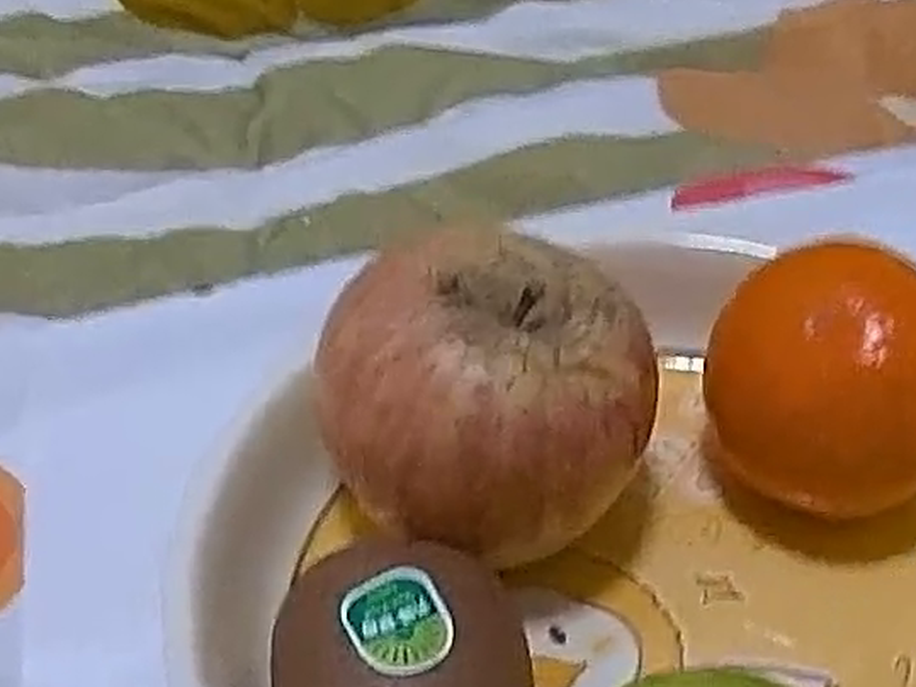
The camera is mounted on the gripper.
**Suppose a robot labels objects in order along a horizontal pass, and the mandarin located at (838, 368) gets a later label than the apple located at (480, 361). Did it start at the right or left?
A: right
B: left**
B

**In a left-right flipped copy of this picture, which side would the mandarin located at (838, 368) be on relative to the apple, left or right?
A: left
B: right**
A

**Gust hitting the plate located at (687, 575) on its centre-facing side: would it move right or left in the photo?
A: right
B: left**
A

